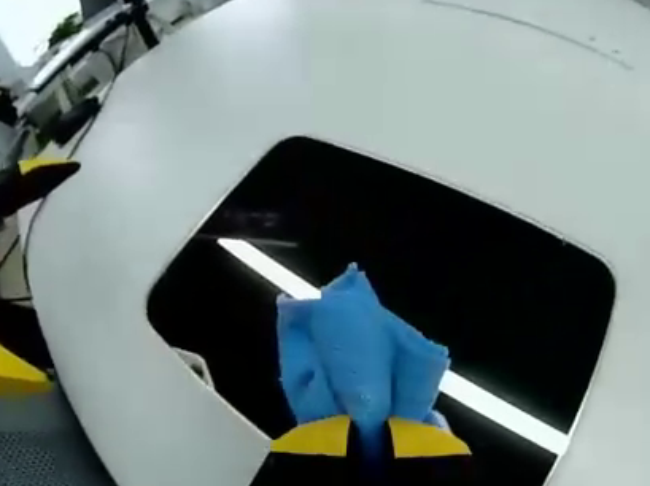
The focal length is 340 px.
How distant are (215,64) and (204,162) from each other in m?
0.20

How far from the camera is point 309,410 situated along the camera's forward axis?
0.407ft

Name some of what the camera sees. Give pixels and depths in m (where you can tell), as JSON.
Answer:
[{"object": "dark mirror", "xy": [493, 286]}, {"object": "blue cloth", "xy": [350, 350], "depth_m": 0.121}]

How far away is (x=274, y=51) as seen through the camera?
346mm

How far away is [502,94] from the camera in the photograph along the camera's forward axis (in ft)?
0.75

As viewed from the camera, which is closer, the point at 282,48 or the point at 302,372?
the point at 302,372

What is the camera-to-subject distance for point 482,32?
0.30 m

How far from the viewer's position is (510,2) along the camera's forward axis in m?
0.36

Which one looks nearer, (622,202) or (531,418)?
(531,418)

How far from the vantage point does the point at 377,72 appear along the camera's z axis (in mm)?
273

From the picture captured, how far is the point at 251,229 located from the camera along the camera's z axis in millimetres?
196

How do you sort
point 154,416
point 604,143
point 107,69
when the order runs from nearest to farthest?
1. point 154,416
2. point 604,143
3. point 107,69

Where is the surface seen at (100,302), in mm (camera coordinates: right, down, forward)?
(-166, 40, 205)

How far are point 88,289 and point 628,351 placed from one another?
0.36 meters

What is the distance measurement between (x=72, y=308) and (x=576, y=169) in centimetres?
38.6

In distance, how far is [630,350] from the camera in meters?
0.11

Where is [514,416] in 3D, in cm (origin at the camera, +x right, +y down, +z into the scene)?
(7.9, 7.3, 11.1)
